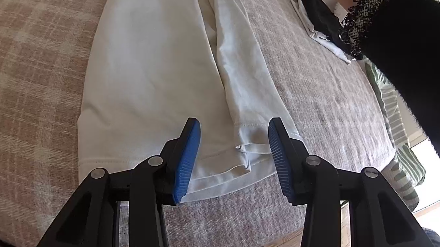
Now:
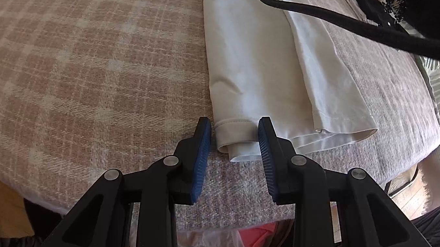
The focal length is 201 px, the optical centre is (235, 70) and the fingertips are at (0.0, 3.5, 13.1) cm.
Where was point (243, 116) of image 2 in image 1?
[108, 155]
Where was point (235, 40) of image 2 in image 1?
[123, 54]
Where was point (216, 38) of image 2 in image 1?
[100, 51]
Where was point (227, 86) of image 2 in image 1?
[95, 115]
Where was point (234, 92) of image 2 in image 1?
[100, 124]
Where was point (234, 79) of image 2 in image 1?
[104, 107]
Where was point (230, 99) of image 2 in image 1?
[94, 133]
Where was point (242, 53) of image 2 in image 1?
[127, 70]
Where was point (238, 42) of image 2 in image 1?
[126, 57]
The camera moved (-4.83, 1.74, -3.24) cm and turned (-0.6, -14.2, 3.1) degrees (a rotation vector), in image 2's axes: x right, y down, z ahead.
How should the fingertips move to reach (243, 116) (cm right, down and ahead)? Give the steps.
In image 1: (108, 155)
Lens distortion: too large to triangulate
Estimated depth ≈ 13.2 cm
Right of the camera = (x - centre x) · depth / focal length = (243 - 235) · 13.2 / 201 = 0.5 cm
Down from the camera = (y - centre y) · depth / focal length = (116 - 70) · 13.2 / 201 = 3.0 cm
From the fingertips = (right, down, depth) - fingertips = (0.5, 3.0, 13.2) - (0.0, 3.5, 13.1) = (0.5, -0.5, 0.1) cm
Between the fingers? yes
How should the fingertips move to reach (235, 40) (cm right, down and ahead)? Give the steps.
In image 1: (123, 54)
Lens distortion: too large to triangulate
Estimated depth ≈ 18.1 cm
Right of the camera = (x - centre x) · depth / focal length = (235 - 235) · 18.1 / 201 = 0.0 cm
Down from the camera = (y - centre y) · depth / focal length = (40 - 70) · 18.1 / 201 = -2.7 cm
From the fingertips = (right, down, depth) - fingertips = (0.0, -2.7, 18.1) - (0.0, 3.5, 13.1) = (0.0, -6.2, 5.0) cm
Between the fingers? no
